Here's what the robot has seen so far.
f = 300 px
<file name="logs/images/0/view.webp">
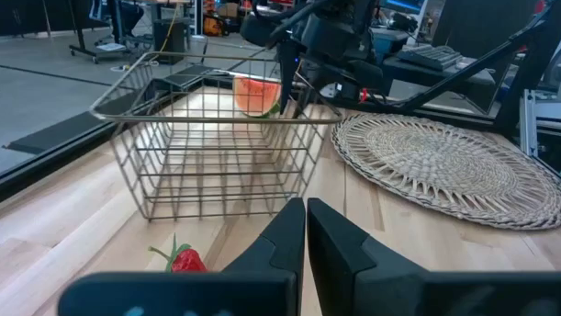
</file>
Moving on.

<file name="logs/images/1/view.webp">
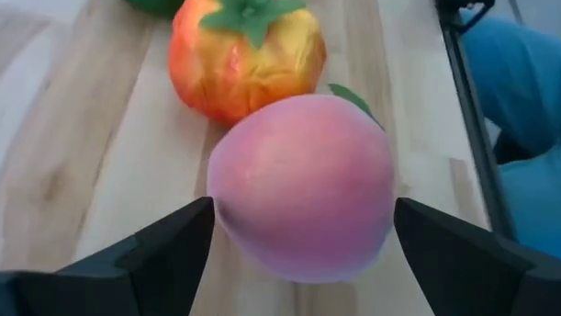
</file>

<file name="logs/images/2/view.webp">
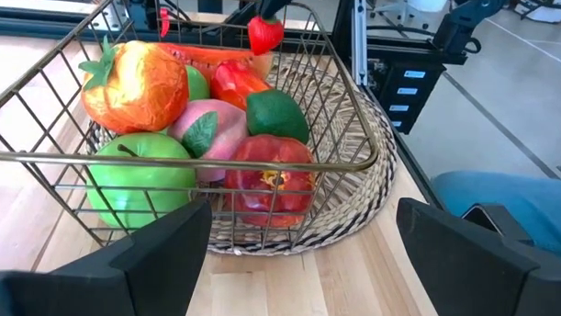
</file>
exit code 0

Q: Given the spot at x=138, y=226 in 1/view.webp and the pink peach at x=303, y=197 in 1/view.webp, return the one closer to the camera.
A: the pink peach at x=303, y=197 in 1/view.webp
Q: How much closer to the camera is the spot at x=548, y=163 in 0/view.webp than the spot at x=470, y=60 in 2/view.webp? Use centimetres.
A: 223.4 cm
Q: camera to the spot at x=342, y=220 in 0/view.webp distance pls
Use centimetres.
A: approx. 8.4 cm
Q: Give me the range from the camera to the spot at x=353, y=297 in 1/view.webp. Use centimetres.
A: approx. 15.5 cm
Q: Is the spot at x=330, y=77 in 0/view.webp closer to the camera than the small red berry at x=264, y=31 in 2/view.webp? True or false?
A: false
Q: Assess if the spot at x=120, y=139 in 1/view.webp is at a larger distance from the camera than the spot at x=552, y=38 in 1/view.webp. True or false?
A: false
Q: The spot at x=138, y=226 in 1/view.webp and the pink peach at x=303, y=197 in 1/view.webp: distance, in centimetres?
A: approx. 9.0 cm
